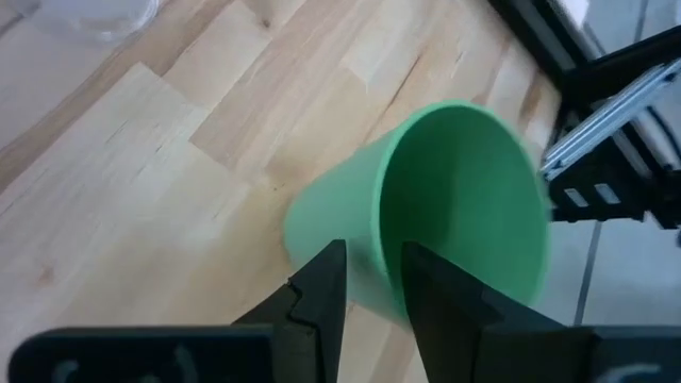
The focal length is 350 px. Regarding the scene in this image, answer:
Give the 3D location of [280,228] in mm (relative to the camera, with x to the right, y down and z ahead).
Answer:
(-38, 20, 209)

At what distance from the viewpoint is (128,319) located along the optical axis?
0.540ft

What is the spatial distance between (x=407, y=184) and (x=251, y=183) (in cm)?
9.1

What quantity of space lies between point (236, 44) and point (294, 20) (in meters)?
0.046

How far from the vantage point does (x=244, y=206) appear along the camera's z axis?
0.199m

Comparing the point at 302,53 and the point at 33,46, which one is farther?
the point at 302,53

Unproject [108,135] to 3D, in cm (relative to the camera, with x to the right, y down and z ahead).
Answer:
(-11.7, -2.9, 16.9)

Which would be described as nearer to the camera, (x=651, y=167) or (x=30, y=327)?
(x=30, y=327)

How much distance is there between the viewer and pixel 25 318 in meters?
0.146

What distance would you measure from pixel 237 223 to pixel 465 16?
28.9 cm

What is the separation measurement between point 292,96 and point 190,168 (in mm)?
79

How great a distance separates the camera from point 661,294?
2.172 metres

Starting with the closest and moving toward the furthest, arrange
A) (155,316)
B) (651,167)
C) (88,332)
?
(88,332) → (155,316) → (651,167)

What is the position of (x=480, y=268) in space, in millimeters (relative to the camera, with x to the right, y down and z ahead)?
(60, 32, 149)

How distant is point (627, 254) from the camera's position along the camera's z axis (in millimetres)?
2017

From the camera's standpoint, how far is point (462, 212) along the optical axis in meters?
0.162

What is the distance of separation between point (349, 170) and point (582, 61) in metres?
0.396

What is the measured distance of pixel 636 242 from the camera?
6.878 ft

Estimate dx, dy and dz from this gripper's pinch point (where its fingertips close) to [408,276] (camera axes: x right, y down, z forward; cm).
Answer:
(0.8, 0.3, -1.4)

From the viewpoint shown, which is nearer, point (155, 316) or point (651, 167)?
point (155, 316)

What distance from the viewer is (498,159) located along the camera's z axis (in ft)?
0.466

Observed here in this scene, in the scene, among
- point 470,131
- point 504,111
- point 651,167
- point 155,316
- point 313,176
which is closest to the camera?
point 470,131

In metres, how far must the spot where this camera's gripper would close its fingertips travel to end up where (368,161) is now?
0.031

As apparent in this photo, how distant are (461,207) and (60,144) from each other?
190 millimetres

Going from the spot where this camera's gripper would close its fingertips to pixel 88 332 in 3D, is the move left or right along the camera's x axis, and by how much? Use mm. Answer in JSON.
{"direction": "left", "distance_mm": 36}

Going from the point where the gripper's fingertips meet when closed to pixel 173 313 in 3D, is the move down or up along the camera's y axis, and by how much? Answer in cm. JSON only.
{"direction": "down", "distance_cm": 4.1}

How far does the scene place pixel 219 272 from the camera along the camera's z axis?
188mm
